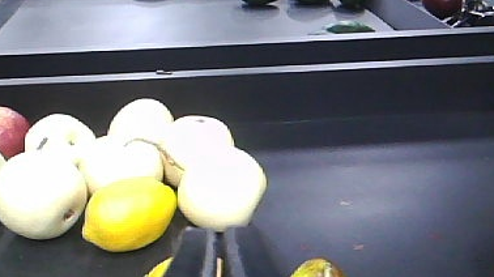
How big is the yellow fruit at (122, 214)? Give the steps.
Actual span ≈ 8.0 cm
Edges: (85, 214), (173, 214)
Span in the image = 173 - 85 = 88 px
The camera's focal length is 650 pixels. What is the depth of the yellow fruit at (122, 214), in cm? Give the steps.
Distance from the camera = focal length * actual span / span in the image = 650 * 8.0 / 88 = 59.1 cm
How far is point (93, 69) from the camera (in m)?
0.917
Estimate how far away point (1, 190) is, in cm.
59.6
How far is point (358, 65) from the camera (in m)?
0.836
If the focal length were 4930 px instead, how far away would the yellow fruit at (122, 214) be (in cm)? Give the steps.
Distance from the camera = focal length * actual span / span in the image = 4930 * 8.0 / 88 = 448.2 cm
